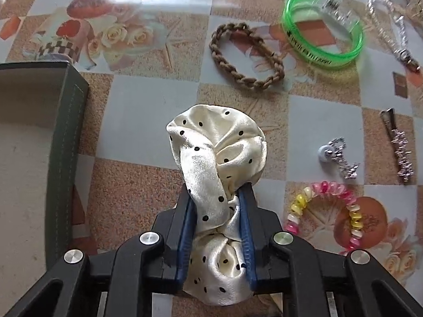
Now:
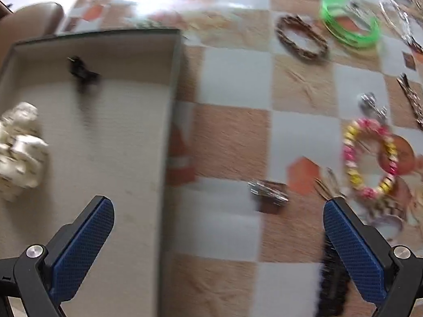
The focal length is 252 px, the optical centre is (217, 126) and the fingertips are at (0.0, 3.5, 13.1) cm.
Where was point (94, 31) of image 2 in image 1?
out of view
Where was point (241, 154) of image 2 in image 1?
[144, 228]
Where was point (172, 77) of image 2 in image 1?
[55, 128]
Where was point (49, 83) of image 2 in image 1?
out of view
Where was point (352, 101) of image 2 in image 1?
[310, 153]
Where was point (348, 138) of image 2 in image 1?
[293, 211]
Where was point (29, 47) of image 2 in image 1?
out of view
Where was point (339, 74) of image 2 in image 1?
[295, 112]
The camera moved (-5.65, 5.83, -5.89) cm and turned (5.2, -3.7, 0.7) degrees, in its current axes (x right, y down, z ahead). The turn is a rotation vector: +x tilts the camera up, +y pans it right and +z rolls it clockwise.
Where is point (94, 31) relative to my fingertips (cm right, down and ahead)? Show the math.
Match in image 1: out of view, so can't triangulate
Depth ≈ 21.3 cm
Right of the camera ≈ -12.0 cm
Down from the camera ≈ -9.2 cm
Offset = (right, down, depth) - fingertips = (-12.0, -9.2, 21.3) - (0.0, 3.5, 13.1) = (-12.0, -12.7, 8.2) cm
Between the fingers? no
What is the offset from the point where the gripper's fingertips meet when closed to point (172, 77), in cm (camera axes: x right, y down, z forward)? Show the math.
Match in image 1: (55, 128)
Lens distortion: too large to triangulate
Depth ≈ 19.2 cm
Right of the camera = (x - centre x) · depth / focal length = (172 - 217) · 19.2 / 252 = -3.4 cm
Down from the camera = (y - centre y) · depth / focal length = (77 - 126) · 19.2 / 252 = -3.7 cm
Offset = (right, down, depth) - fingertips = (-3.4, -3.7, 19.2) - (0.0, 3.5, 13.1) = (-3.4, -7.2, 6.1) cm
Between the fingers? no
